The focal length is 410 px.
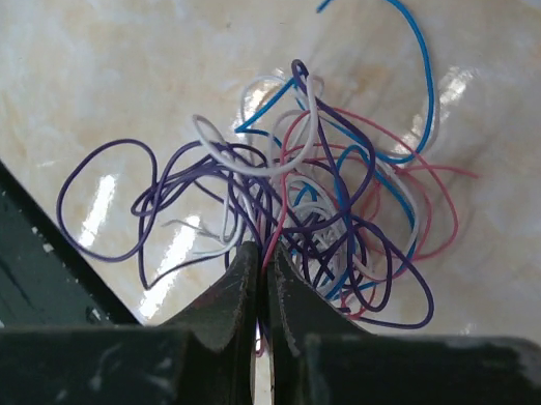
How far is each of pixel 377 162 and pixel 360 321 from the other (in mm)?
74

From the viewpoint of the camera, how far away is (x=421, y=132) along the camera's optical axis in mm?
156

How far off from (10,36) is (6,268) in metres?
0.186

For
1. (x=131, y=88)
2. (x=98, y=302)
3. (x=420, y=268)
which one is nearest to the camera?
(x=420, y=268)

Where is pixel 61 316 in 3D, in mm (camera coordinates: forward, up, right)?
(313, -87, -160)

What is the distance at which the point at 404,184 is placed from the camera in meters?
0.164

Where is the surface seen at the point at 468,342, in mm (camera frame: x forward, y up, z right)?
(34, -12, 17)

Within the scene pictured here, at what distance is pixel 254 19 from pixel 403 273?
131mm

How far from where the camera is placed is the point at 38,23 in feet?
0.854

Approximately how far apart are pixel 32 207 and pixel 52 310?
0.081m

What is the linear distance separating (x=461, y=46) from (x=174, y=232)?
0.172 metres

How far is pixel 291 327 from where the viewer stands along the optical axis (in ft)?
0.246

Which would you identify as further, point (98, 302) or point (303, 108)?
point (98, 302)

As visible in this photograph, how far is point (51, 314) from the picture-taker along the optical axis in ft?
1.047

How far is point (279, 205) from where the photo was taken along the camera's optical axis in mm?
150

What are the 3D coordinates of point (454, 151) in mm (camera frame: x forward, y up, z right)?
(152, 19, 70)

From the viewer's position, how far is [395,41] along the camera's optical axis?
0.154 m

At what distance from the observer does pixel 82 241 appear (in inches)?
11.27

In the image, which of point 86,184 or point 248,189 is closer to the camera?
point 248,189

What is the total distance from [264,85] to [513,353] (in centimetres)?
16.9

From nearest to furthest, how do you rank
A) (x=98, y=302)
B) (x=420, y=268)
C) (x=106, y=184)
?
(x=420, y=268) → (x=106, y=184) → (x=98, y=302)

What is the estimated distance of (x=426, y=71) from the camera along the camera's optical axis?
150mm

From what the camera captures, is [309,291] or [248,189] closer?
[309,291]
